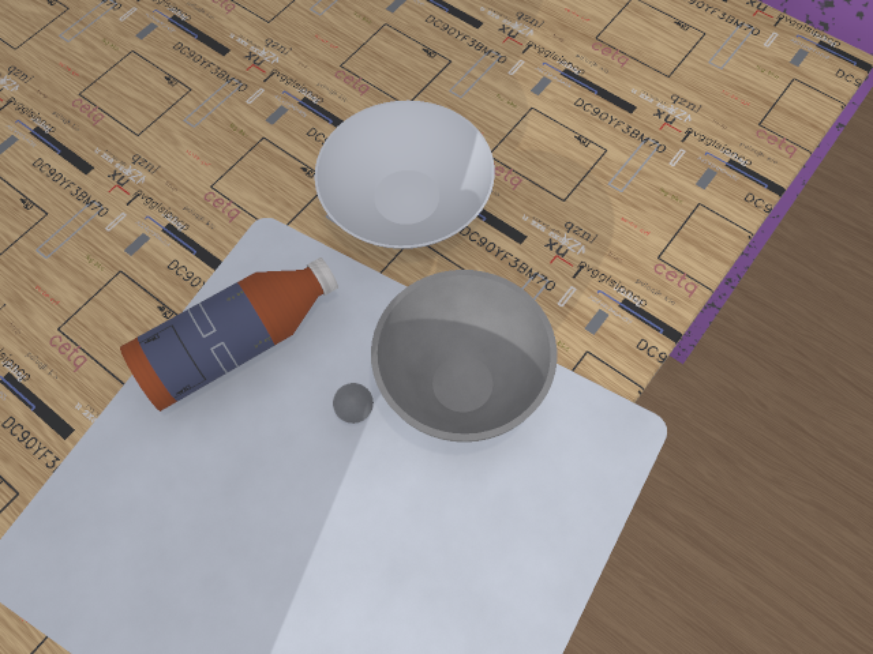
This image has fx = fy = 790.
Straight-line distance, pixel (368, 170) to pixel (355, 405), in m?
0.239
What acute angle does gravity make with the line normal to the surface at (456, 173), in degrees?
34
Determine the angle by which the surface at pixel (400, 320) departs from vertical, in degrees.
22
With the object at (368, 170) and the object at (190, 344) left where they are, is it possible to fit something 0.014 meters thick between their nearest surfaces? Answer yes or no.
Yes.
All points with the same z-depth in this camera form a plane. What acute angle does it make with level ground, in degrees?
25
